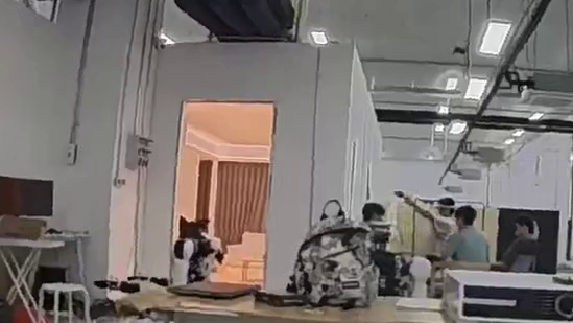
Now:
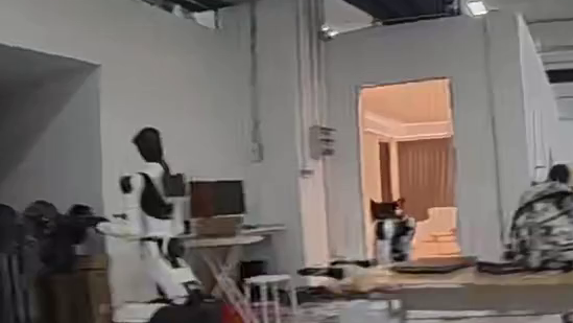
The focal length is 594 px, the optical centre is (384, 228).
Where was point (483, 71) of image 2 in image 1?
[311, 101]
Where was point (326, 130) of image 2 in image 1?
[145, 140]
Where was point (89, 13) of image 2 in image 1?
out of view
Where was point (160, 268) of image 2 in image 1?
out of view
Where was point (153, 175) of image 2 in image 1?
out of view
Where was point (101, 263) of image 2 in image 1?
out of view
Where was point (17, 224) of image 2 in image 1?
out of view
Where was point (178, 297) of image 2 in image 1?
out of view
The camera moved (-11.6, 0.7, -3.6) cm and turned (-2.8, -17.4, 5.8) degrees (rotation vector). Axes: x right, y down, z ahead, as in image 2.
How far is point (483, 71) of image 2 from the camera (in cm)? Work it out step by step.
Same point in image 1: (311, 101)
Lens distortion: small
Corrected for the turn = (311, 101) rotated by (2.8, 17.4, -5.8) degrees = (479, 68)
Parallax in x = 479 - 483 = -4 px, too small to triangulate
Depth by eye ≈ 657.1 cm
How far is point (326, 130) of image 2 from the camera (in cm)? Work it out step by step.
Same point in image 1: (145, 140)
Lens distortion: too large to triangulate
Depth by eye ≈ 700.4 cm
